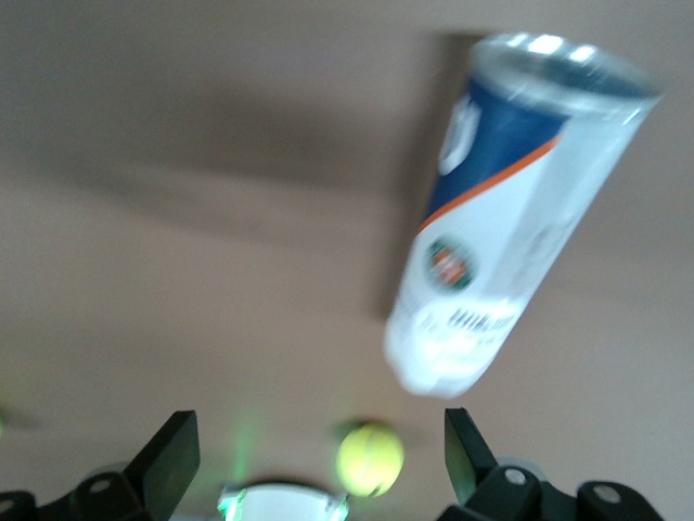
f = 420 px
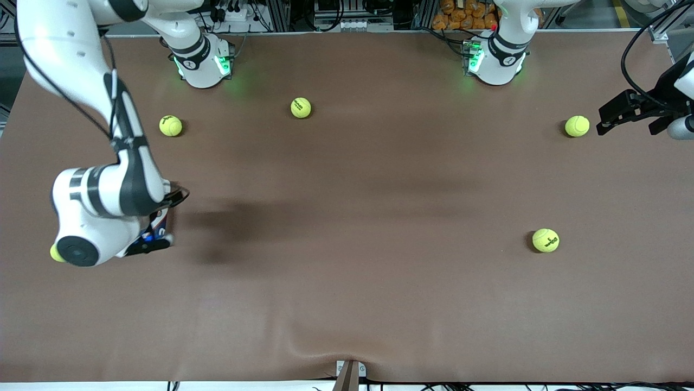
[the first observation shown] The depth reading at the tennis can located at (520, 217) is 18.1 cm.
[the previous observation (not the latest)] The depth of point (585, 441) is 46.3 cm.
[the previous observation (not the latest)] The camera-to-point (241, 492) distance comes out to 59.8 cm.
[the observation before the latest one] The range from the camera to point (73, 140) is 23.7 cm.
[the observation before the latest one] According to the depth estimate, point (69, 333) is 36.7 cm from the camera.
